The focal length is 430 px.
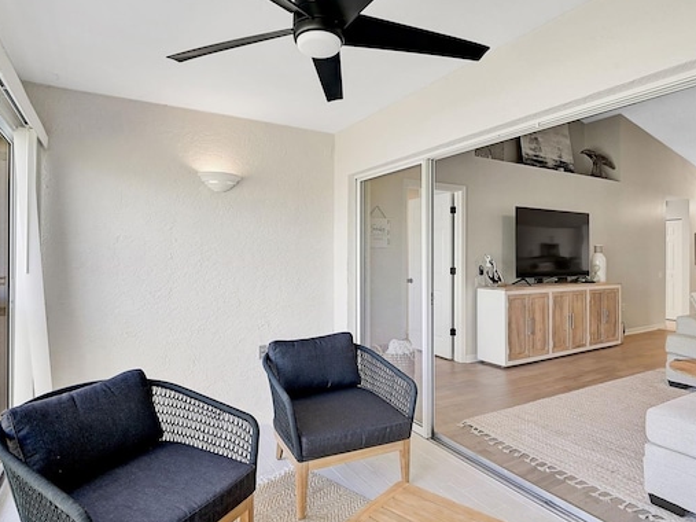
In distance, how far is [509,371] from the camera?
4670 mm

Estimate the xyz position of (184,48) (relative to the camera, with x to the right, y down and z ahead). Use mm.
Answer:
(-909, -1180, 2330)

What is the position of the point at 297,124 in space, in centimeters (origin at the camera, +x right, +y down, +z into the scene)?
(-44, -118, 365)

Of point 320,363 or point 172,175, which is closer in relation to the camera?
point 320,363

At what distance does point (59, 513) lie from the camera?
51.6 inches

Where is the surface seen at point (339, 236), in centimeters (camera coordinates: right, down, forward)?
(-8, -22, 389)

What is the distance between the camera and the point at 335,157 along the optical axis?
3.97 m

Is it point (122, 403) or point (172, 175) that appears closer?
point (122, 403)

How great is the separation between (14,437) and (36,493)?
270 millimetres

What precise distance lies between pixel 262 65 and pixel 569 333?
4.61 meters

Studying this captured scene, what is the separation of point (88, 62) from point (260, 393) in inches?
104

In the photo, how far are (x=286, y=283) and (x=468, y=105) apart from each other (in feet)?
6.80

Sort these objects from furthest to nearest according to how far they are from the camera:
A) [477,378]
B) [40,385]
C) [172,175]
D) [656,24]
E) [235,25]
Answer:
[477,378] > [172,175] > [40,385] > [235,25] > [656,24]

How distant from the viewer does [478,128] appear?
2458 mm

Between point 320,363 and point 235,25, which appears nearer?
point 235,25

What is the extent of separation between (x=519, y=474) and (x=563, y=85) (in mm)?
2151

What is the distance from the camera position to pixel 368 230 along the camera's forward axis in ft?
12.4

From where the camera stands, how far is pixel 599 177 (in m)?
5.79

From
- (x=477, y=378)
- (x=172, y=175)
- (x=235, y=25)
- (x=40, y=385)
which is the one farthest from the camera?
(x=477, y=378)

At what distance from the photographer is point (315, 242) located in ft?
12.7

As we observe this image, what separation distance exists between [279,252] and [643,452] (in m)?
2.97

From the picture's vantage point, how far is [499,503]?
2.26 meters

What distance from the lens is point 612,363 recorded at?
4.84m
